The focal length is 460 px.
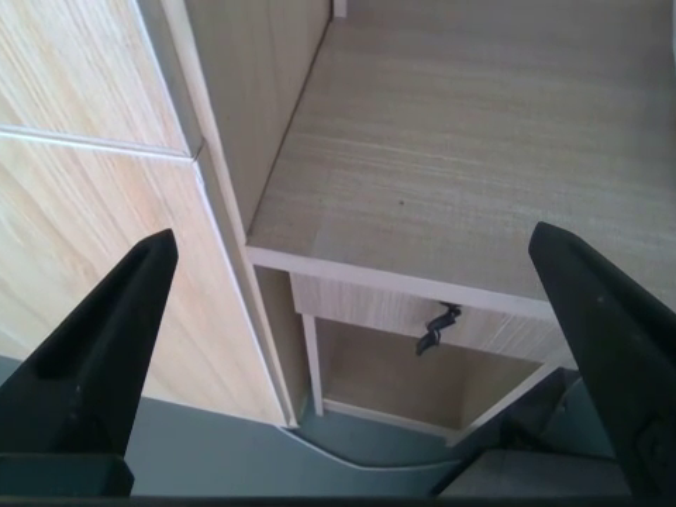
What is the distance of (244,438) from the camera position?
88.7 cm

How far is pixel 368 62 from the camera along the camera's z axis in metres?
0.466

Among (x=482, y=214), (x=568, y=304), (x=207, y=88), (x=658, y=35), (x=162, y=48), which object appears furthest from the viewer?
(x=658, y=35)

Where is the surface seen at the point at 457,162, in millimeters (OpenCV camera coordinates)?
(100, -76, 396)

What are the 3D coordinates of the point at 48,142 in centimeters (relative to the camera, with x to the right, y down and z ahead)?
(-17.2, -6.6, 26.1)

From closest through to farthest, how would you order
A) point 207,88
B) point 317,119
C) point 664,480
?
point 664,480
point 207,88
point 317,119

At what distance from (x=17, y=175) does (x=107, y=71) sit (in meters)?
0.139

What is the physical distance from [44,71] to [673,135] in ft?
1.579

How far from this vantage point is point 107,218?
323mm

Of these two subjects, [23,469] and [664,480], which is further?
[664,480]

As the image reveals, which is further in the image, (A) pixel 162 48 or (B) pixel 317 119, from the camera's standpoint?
(B) pixel 317 119

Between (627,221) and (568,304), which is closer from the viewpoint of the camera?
(568,304)

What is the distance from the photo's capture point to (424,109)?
0.431m

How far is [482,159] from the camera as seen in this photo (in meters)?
0.399

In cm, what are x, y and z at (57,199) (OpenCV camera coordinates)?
(-19.9, -3.8, 31.1)

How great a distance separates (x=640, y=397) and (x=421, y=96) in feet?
1.288

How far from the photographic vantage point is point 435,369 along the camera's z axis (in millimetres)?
862

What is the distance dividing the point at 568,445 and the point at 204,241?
88.1 cm

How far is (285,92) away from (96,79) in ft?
0.633

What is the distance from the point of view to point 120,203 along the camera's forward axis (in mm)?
302

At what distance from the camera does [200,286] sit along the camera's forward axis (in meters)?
0.391

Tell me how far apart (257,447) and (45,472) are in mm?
897

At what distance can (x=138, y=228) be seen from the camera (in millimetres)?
327
